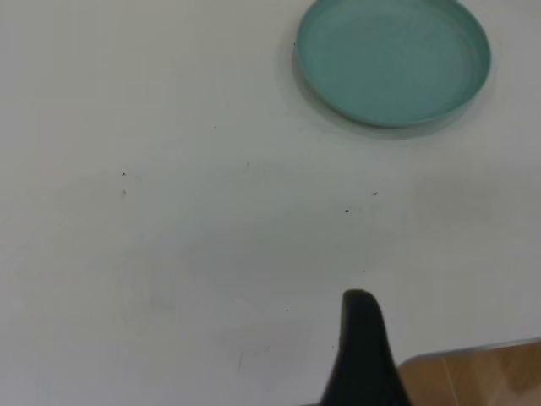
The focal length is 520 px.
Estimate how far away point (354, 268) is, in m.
0.445
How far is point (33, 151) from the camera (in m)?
0.499
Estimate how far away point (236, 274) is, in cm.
44.4
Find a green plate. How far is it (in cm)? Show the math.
Pixel: (390, 63)
Opposite edges: (298, 63), (489, 63)
Size in the image = 489 - 298 = 191 px
Actual size: about 19.2 cm
Distance = focal length * actual size / size in the image = 520 * 19.2 / 191 = 52.3 cm
